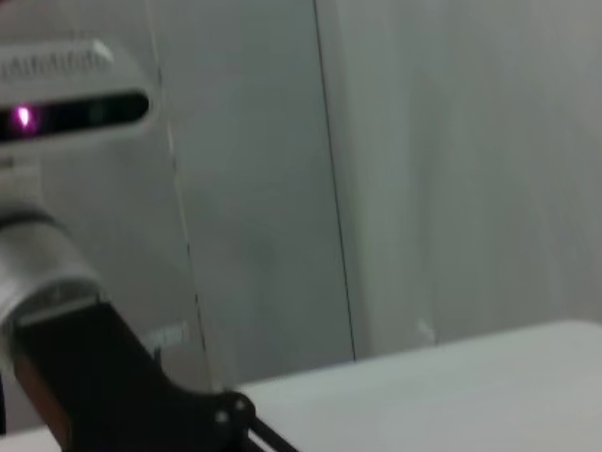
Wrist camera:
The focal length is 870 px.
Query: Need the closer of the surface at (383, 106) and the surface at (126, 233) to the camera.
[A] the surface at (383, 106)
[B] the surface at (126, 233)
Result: [A]
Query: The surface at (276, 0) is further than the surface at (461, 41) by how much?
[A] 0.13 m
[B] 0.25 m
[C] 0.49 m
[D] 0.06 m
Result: [C]
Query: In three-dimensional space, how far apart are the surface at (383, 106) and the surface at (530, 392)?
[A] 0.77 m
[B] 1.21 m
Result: [A]
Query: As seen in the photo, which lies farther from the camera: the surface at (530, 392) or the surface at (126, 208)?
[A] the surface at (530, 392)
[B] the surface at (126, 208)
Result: [B]
